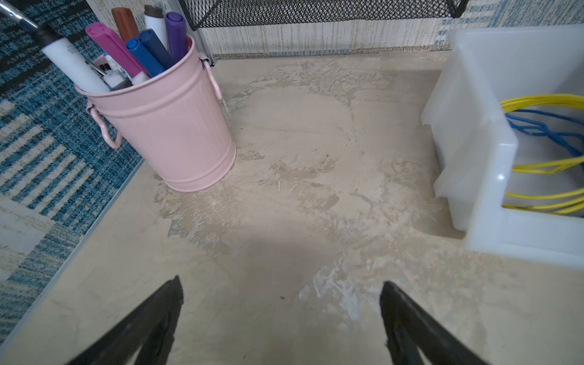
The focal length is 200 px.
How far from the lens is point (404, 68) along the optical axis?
1.002 ft

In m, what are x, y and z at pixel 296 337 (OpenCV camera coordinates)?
(0.011, 0.104, 0.141)

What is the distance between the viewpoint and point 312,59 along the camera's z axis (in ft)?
1.175

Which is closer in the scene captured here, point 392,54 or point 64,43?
point 64,43

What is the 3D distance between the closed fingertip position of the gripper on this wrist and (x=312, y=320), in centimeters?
7.2

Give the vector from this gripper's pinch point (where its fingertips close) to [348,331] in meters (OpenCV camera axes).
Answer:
(0.047, 0.048, 0.044)

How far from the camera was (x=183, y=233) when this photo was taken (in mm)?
199

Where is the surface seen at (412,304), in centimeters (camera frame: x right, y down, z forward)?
(4.7, 4.3, 7.2)

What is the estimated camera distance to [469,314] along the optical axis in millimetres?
134

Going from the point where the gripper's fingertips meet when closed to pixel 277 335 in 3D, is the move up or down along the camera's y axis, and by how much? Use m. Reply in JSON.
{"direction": "down", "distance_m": 0.053}

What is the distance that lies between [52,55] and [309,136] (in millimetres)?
221

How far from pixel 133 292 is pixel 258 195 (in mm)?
131

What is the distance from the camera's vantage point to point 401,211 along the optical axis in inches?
7.10

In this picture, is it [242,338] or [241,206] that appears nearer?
[242,338]

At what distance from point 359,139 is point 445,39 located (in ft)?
0.899

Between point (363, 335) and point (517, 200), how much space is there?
15.9 centimetres

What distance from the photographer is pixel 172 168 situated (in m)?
0.199

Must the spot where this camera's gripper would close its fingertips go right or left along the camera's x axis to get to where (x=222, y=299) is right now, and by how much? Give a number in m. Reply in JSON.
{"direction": "left", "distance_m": 0.045}

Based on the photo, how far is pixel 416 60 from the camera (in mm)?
315

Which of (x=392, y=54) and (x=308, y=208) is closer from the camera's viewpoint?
(x=308, y=208)

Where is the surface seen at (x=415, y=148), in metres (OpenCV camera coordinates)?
(0.144, -0.027, 0.216)

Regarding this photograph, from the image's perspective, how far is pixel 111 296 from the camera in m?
0.174

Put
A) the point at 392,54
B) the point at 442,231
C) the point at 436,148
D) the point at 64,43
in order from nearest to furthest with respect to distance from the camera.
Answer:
the point at 64,43
the point at 442,231
the point at 436,148
the point at 392,54

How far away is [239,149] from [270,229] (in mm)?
109

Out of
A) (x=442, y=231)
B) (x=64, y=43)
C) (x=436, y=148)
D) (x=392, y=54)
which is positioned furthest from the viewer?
(x=392, y=54)

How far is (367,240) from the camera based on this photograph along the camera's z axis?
0.559 feet

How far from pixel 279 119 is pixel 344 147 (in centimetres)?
9.5
